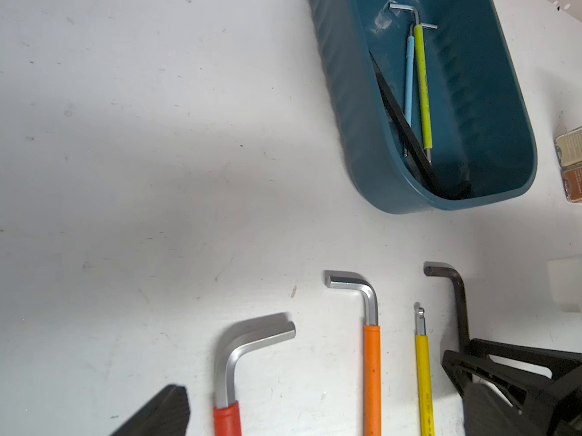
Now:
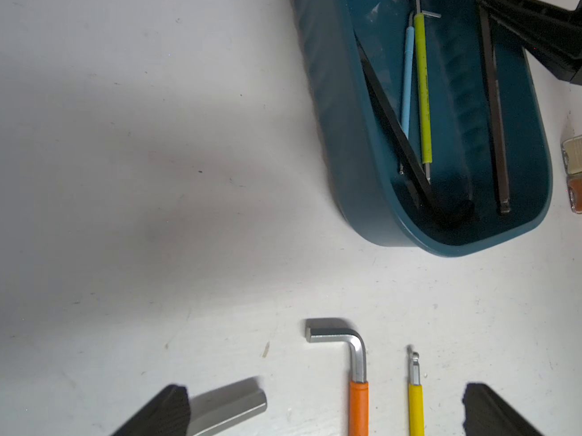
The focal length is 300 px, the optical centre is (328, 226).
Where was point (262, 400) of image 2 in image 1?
[292, 328]
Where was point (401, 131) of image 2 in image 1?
[404, 120]
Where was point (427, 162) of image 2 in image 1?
[429, 147]
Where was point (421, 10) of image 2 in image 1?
[420, 22]
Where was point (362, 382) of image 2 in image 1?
[374, 325]
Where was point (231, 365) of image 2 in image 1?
[266, 301]
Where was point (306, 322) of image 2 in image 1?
[326, 272]
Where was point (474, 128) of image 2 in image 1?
[469, 119]
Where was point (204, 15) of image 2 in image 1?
[244, 27]
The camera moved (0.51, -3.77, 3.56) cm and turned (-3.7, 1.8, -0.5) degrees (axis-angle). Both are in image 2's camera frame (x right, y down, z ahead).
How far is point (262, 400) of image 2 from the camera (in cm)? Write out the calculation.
Match in image 1: (292, 328)
Lens distortion: small, but non-square pixels can throw off triangulation
Depth by eye ≈ 15.8 cm
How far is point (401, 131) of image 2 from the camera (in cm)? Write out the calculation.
Match in image 1: (404, 120)
Lens distortion: small, but non-square pixels can throw off triangulation
Depth by eye ≈ 22.6 cm
